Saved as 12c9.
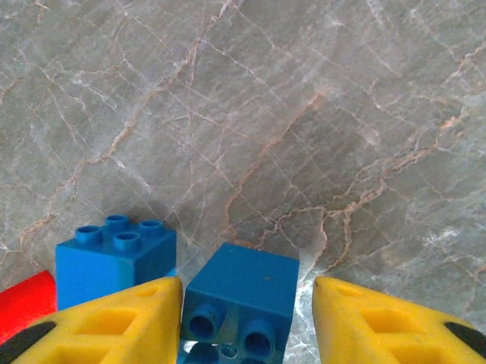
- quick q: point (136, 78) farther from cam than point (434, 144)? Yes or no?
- Yes.
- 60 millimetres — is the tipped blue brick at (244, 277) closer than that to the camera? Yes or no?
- No.
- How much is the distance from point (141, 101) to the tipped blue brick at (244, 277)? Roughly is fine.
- 81 millimetres.
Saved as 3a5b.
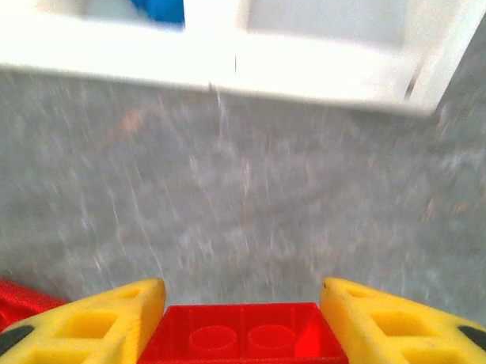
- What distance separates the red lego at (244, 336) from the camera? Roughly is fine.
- 88 millimetres.
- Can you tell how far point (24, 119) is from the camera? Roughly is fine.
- 216 millimetres.
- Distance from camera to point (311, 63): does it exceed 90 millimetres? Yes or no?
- Yes.
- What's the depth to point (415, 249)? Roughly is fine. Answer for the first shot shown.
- 106 millimetres.
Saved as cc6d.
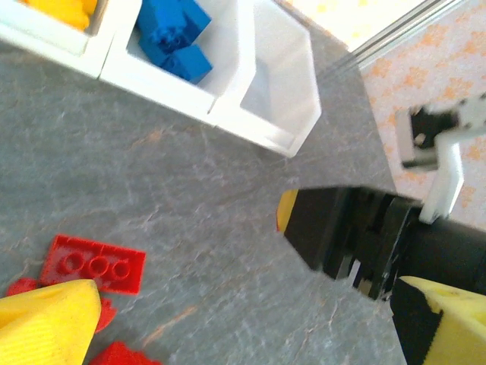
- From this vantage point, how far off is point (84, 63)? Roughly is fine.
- 238 millimetres.
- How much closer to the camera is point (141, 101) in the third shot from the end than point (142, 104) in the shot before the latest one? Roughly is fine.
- 84 millimetres.
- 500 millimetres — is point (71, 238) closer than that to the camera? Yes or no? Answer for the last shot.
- Yes.
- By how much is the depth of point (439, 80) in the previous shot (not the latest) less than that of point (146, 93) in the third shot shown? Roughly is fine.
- 125 millimetres.
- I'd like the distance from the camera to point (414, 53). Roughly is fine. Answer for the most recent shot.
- 699 millimetres.
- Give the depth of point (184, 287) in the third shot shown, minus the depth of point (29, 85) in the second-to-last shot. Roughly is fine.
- 48 millimetres.
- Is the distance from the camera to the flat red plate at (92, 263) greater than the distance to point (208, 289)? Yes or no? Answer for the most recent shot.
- No.
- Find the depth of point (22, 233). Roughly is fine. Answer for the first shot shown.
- 149 millimetres.
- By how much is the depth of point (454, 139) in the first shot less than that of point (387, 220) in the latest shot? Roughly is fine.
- 65 millimetres.
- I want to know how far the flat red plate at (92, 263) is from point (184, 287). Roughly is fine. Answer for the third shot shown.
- 87 millimetres.
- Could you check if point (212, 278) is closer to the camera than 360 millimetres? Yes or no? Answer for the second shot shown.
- Yes.
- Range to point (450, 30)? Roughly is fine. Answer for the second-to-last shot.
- 133 millimetres.
